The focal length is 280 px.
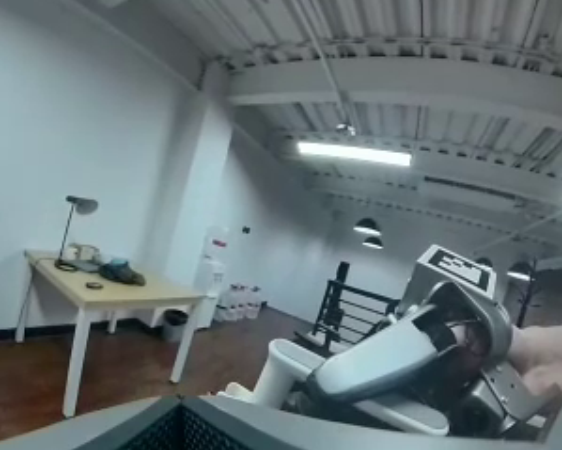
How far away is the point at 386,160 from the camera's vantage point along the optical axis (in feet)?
10.41

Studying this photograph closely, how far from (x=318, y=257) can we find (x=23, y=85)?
264.46 inches

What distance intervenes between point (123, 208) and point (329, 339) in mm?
2321

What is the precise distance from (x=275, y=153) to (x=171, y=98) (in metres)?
2.45

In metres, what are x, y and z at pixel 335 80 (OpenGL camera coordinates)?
(0.497, 1.183, -2.337)

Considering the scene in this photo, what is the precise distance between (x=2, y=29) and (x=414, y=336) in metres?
2.38

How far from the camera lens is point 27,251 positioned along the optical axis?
146.2 centimetres

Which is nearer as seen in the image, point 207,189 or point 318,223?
point 207,189

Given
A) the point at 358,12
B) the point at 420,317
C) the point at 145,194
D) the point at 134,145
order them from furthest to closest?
the point at 145,194
the point at 134,145
the point at 358,12
the point at 420,317

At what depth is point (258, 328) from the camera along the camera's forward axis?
14.262 ft

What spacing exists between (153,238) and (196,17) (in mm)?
2185

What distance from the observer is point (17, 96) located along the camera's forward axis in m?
1.25

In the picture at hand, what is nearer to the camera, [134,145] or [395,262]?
[134,145]

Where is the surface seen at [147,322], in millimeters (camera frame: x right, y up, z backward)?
(-1319, -1017, -2569)

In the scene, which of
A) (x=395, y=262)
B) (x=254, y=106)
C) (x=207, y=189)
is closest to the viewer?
(x=207, y=189)

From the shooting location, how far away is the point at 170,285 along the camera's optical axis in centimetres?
193.3

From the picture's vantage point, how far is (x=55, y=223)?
5.487ft

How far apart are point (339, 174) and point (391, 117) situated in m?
2.80

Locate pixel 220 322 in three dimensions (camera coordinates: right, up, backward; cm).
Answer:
(-81.2, -141.3, -389.7)

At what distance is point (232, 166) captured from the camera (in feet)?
12.85

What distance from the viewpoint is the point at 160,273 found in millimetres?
2598

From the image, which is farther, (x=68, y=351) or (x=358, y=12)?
(x=358, y=12)

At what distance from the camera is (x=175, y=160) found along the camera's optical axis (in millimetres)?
2773
